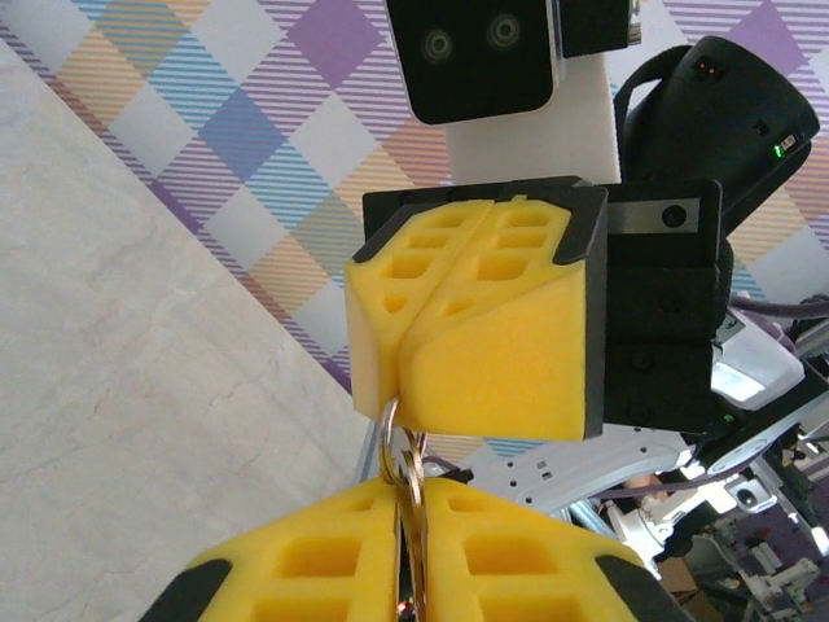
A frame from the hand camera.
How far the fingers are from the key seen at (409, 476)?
My estimate: 1.3 centimetres.
